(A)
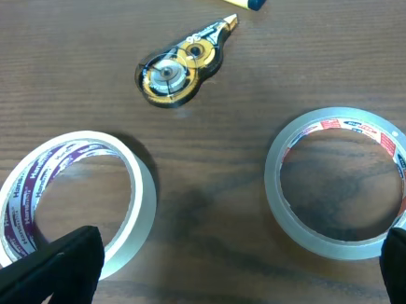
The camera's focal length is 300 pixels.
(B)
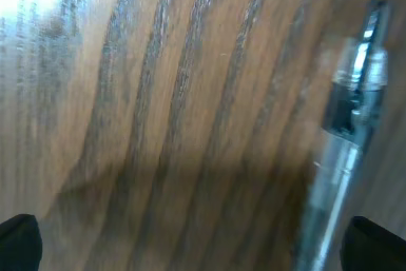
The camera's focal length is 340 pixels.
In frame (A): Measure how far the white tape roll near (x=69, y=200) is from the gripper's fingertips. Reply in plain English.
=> About 15.4 cm straight-line.
